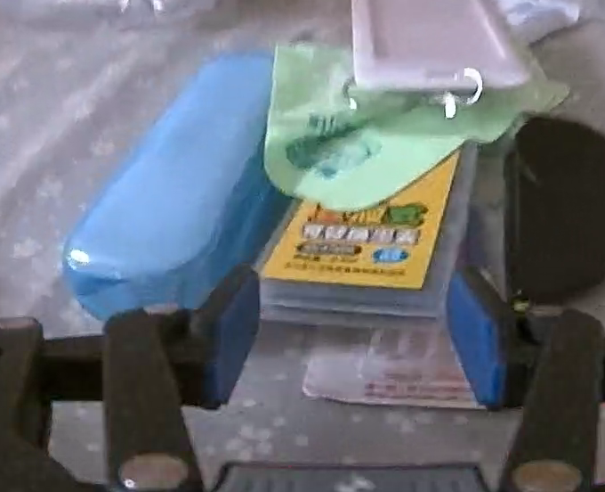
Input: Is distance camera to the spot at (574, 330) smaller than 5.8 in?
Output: yes
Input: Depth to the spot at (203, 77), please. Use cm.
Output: approx. 26.0 cm
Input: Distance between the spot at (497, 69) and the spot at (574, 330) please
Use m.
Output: approx. 0.169 m
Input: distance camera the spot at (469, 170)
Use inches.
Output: approx. 8.2 in
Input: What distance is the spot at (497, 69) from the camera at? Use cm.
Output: approx. 23.5 cm
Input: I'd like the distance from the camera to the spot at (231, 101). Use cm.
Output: approx. 24.2 cm
